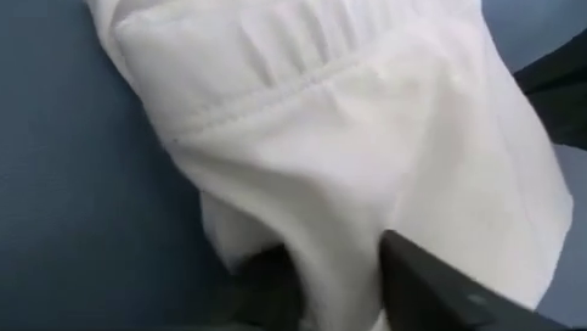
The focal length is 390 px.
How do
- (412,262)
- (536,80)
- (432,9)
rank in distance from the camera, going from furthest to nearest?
(536,80) → (432,9) → (412,262)

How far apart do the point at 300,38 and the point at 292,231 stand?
0.044 m

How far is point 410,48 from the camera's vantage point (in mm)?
107

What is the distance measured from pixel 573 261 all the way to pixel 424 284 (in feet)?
0.495

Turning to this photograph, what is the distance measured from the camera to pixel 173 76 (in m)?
0.083

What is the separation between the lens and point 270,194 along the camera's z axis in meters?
0.087

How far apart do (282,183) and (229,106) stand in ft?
0.065

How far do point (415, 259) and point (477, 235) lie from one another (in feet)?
0.142

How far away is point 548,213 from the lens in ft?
0.460

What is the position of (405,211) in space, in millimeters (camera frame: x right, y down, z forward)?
(30, 12, 105)

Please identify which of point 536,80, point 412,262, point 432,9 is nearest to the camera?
point 412,262

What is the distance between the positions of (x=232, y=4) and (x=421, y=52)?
0.175 feet

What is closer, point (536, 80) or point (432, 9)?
point (432, 9)

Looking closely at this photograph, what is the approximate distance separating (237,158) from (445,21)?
3.05 inches

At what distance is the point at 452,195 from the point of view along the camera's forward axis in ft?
0.373

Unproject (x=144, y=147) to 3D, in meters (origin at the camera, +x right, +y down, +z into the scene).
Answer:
(-0.037, -0.004, 0.099)

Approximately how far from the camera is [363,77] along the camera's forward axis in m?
0.098

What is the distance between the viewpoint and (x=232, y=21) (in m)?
0.085

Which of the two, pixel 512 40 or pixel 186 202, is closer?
pixel 186 202

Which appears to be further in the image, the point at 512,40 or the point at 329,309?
the point at 512,40

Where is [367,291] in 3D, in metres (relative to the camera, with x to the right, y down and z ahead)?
(0.018, 0.031, 0.094)

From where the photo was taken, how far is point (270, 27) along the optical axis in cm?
8.8

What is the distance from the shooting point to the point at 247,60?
8.6 centimetres
